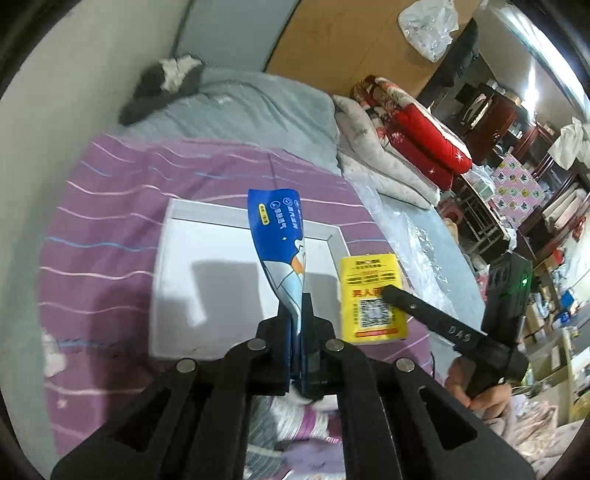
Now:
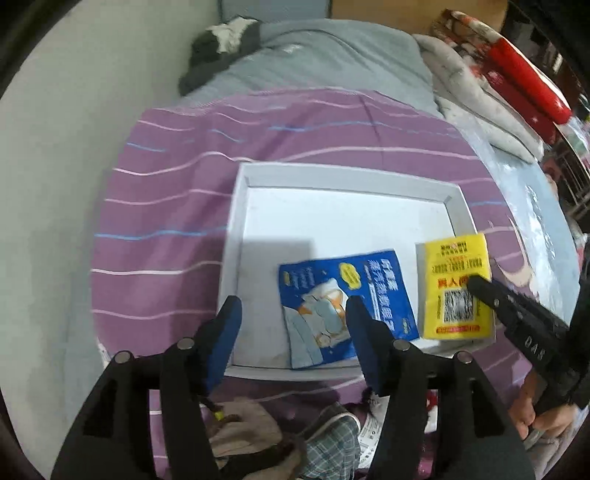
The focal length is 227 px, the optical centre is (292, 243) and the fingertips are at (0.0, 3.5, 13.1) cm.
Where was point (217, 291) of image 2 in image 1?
[149, 295]
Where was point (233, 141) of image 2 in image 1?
[165, 179]
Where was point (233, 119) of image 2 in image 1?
[168, 161]
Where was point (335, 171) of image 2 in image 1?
[240, 213]
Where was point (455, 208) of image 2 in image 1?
[334, 244]
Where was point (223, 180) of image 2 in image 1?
[156, 210]
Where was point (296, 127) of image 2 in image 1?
[215, 175]
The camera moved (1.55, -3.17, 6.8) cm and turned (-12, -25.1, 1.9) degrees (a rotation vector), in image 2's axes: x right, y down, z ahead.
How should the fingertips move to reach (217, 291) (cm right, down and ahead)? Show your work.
In image 1: (149, 295)
Lens distortion: too large to triangulate
Depth by eye ~ 18.4 cm
Right of the camera ~ -6.4 cm
Down from the camera ~ 4.1 cm
Offset = (right, down, depth) - fingertips = (-6.4, 4.1, 18.4) - (0.0, 3.5, 13.1) = (-6.4, 0.6, 5.3) cm
Would closing now pinch that exact spot? no
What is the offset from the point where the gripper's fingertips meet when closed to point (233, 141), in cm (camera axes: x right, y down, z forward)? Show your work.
In image 1: (165, 179)
Lens distortion: too large to triangulate
Depth by eye ~ 24.1 cm
Right of the camera ~ -7.0 cm
Down from the camera ~ -12.0 cm
Offset = (right, down, depth) - fingertips = (-7.0, -12.0, 24.1) - (0.0, 3.5, 13.1) = (-7.0, -15.5, 11.0) cm
Would closing now pinch that exact spot? no
